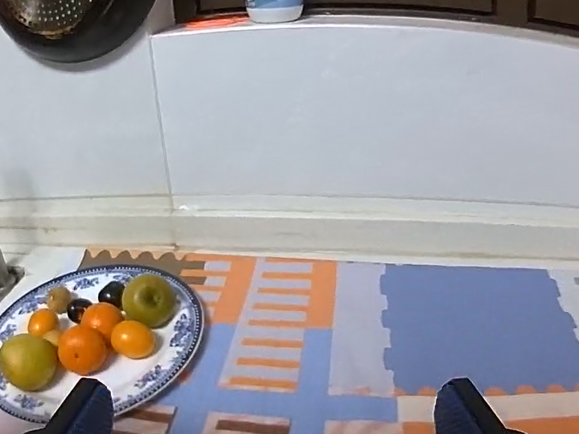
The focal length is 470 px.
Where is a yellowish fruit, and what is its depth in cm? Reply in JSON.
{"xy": [26, 357], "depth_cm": 32.9}
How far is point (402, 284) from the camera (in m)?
0.46
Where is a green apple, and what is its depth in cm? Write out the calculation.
Pixel: (147, 299)
Edge pixels: (124, 288), (174, 309)
Span in the image = √((174 - 124)² + (309 - 288)²) = 54 px
True span ≈ 4.9 cm
Distance = focal length × true span / span in the image = 470 × 4.9 / 54 = 42.6 cm
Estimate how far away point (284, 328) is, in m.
0.41
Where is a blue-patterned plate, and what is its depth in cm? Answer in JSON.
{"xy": [135, 380], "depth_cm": 35.0}
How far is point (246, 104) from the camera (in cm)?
46.2
